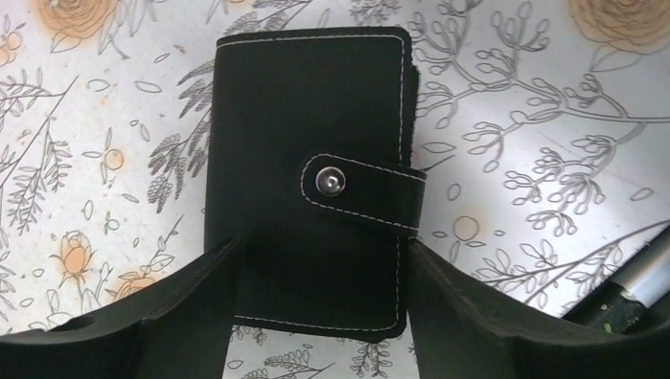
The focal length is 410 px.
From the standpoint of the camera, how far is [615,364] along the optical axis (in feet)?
0.145

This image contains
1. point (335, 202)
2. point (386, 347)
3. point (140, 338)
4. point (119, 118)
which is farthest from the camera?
point (119, 118)

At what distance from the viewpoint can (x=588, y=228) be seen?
14.3 cm

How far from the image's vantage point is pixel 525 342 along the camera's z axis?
0.060 metres

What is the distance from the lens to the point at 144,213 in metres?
0.175

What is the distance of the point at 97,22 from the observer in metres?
0.178

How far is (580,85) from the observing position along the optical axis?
144 millimetres

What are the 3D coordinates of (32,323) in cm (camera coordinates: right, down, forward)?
(-14.0, 6.2, 18.5)

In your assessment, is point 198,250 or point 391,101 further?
point 198,250

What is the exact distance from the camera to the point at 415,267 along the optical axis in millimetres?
128

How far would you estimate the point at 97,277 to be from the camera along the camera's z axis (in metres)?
0.179

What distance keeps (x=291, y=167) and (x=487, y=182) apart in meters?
0.070

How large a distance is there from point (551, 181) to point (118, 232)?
17.5 centimetres

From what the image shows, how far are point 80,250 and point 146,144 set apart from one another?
0.057 meters

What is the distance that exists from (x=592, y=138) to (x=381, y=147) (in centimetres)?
7.4

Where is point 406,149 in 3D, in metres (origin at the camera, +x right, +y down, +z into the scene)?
(0.024, -0.013, 0.138)

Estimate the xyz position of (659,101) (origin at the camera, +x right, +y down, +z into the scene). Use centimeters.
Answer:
(10.9, -3.0, 13.9)

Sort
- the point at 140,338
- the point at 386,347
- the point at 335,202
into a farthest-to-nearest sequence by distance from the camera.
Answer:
the point at 386,347, the point at 335,202, the point at 140,338

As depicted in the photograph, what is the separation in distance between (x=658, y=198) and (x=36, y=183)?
0.250 m

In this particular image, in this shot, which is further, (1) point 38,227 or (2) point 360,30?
(1) point 38,227

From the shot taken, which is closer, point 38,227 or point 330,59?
point 330,59

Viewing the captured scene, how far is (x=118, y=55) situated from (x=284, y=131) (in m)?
0.092

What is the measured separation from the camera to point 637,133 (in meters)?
0.140
